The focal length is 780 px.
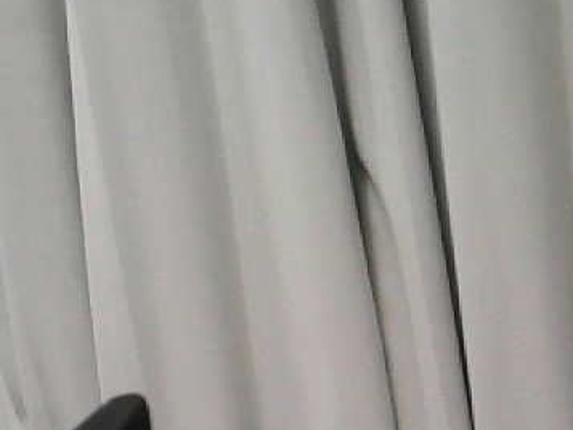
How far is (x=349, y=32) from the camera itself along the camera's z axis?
2.291ft

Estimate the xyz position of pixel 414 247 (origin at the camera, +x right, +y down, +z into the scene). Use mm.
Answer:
(109, 28, 662)

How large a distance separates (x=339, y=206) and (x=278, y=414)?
0.23 metres

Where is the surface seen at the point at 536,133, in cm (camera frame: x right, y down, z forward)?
(19.6, -6.4, 60.2)

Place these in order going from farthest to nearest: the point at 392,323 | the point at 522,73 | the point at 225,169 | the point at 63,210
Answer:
the point at 63,210 > the point at 225,169 > the point at 392,323 > the point at 522,73

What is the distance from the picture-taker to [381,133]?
2.220ft

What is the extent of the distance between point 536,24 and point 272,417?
461mm

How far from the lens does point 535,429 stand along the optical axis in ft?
2.04

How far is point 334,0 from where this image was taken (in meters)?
0.71

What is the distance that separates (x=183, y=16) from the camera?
2.585 feet

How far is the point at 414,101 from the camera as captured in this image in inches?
25.90

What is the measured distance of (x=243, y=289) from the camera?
0.81 meters

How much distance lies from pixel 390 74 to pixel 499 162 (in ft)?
0.40

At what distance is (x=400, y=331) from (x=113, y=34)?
400 mm

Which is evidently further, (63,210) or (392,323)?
(63,210)

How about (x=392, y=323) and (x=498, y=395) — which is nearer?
(x=498, y=395)

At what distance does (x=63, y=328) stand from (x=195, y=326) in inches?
7.22

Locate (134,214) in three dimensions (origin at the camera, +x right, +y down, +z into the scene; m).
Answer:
(-0.152, -0.001, 0.817)

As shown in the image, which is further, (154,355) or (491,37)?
(154,355)

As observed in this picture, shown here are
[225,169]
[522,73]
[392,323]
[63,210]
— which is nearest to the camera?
[522,73]

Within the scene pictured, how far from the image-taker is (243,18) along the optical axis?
0.74 m

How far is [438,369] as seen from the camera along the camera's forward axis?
2.172 ft

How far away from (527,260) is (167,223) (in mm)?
369
